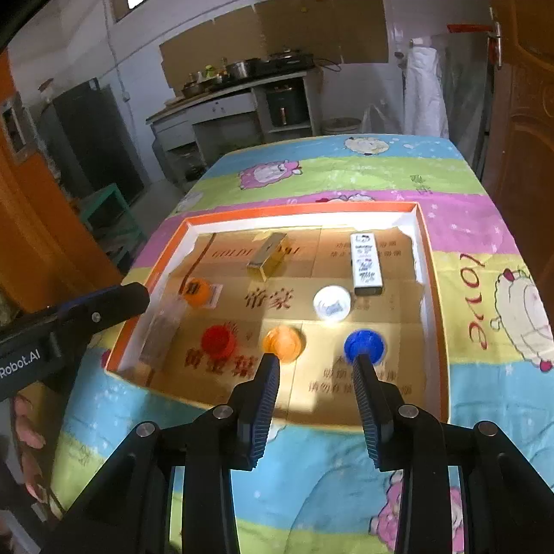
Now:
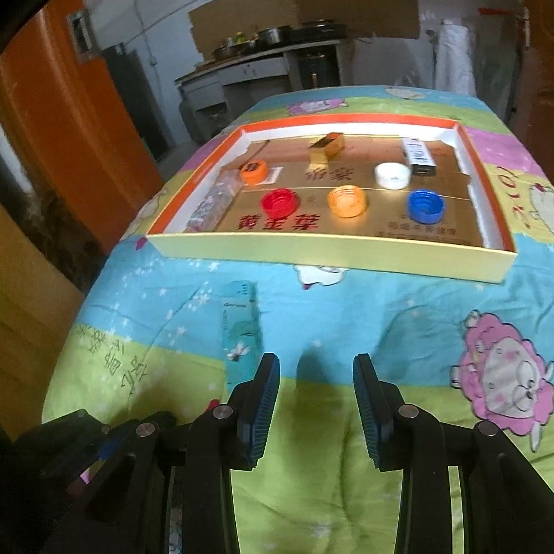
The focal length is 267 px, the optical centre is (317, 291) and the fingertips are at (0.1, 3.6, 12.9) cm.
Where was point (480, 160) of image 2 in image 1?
[434, 262]
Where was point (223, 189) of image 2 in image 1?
[167, 320]
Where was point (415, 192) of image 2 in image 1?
[354, 332]
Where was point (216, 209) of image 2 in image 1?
[162, 344]
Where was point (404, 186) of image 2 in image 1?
[345, 316]
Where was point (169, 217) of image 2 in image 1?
[122, 350]
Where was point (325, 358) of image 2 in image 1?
[264, 507]
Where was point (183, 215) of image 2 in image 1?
[133, 348]
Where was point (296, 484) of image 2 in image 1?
out of view
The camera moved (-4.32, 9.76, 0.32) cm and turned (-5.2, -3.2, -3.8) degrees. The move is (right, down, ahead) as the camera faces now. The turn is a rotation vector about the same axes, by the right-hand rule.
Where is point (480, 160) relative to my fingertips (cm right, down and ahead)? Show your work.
Match in image 1: (434, 262)
Lens distortion: too large to triangulate
Depth ≈ 19.2 cm
Right of the camera ≈ 15.1 cm
Down from the camera ≈ -12.3 cm
From the fingertips = (right, down, depth) - fingertips = (15.1, -12.3, 19.2) - (0.1, 3.6, 12.9) = (15.0, -15.9, 6.3) cm
Between the fingers? no
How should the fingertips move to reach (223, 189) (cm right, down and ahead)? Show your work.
Match in image 1: (167, 320)
Lens distortion: too large to triangulate
Depth ≈ 23.5 cm
Right of the camera ≈ -9.2 cm
Down from the camera ≈ -10.0 cm
From the fingertips = (right, down, depth) - fingertips = (-9.2, -10.0, 23.5) - (0.1, 3.6, 12.9) = (-9.3, -13.6, 10.6) cm
Between the fingers? no
